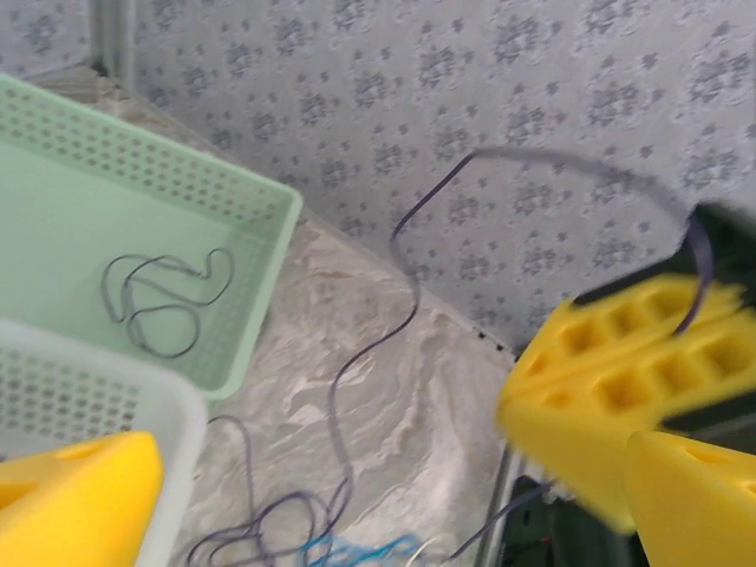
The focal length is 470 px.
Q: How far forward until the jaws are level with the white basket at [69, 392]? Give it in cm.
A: 18.0 centimetres
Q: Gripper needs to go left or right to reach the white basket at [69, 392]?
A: left
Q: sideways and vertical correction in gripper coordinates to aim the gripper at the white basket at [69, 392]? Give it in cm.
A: left by 21.9 centimetres; down by 13.0 centimetres
